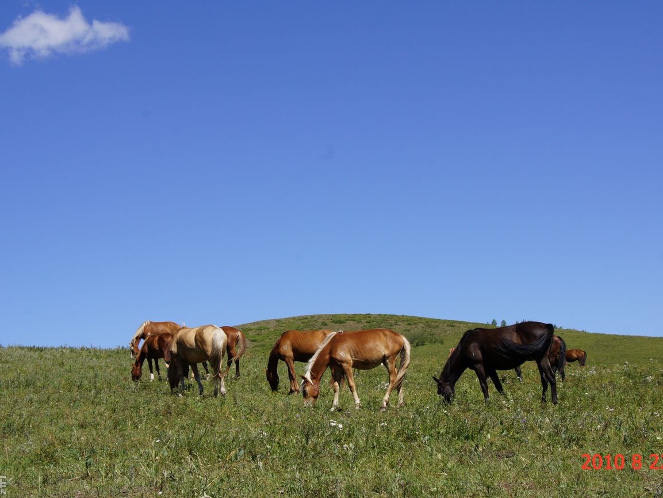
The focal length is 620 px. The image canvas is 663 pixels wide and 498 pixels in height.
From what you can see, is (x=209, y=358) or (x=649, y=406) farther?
(x=209, y=358)

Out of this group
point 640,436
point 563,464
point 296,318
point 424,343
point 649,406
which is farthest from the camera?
point 296,318

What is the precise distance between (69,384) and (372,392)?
947 centimetres

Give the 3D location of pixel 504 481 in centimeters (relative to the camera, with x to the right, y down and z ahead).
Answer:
(221, 297, 798)

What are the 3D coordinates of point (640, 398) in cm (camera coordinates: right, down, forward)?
(742, 360, 1504)

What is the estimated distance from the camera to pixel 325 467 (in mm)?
8842

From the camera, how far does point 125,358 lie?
91.0ft

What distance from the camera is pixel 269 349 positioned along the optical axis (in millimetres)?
38629

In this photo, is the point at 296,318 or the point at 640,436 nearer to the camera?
the point at 640,436

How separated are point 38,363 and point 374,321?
32232 mm

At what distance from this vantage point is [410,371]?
23264 mm

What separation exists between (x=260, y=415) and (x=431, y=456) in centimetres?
485

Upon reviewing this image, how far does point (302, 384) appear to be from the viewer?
54.1ft

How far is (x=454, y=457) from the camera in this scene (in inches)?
361

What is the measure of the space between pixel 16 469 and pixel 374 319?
45640mm

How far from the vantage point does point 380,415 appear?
40.2ft

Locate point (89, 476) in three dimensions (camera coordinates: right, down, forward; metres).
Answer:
(-3.59, 3.38, 9.15)

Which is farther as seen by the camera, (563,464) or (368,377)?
(368,377)

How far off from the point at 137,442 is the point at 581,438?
751 cm

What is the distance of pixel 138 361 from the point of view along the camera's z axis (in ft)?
70.8

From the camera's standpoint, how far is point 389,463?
9020 millimetres

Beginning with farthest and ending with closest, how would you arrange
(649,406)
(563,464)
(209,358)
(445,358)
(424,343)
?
(424,343)
(445,358)
(209,358)
(649,406)
(563,464)

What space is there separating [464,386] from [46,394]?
12154 mm
